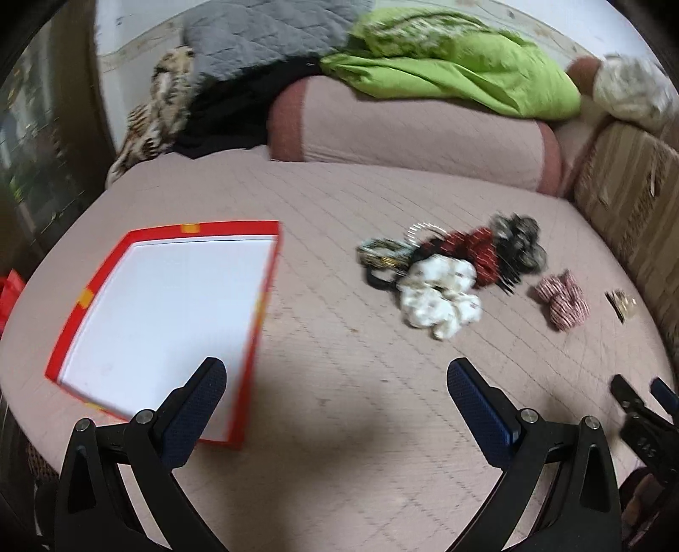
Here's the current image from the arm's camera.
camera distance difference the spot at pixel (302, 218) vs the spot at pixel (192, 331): 14.8 cm.
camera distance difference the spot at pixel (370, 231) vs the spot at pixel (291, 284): 6.9 cm.
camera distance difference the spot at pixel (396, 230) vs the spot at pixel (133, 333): 14.1 cm.
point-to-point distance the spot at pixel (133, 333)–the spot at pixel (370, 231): 32.8 cm.
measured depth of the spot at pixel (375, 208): 39.8 cm.
